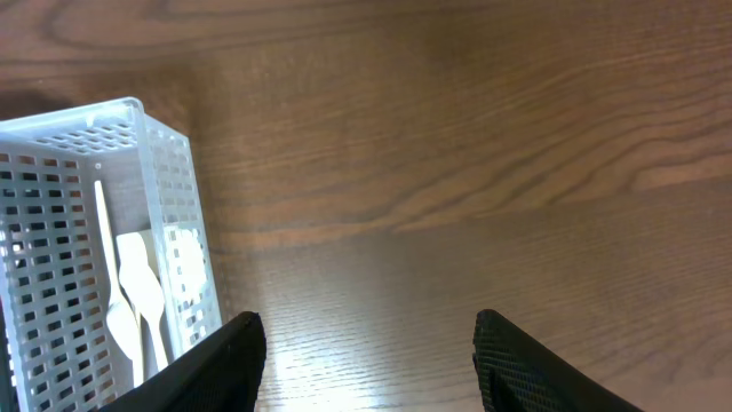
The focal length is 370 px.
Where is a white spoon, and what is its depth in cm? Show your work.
Location: (138, 279)
Endpoints: (122, 234), (166, 355)
Size in the image = √((166 − 122)² + (355 − 234)²) = 129 px
Actual size ≈ 12.1 cm
Distance = focal length × actual size ÷ size in the image = 370 × 12.1 ÷ 129 = 34.7 cm
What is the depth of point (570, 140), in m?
0.343
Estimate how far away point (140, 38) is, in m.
0.352
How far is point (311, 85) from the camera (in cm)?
34.9
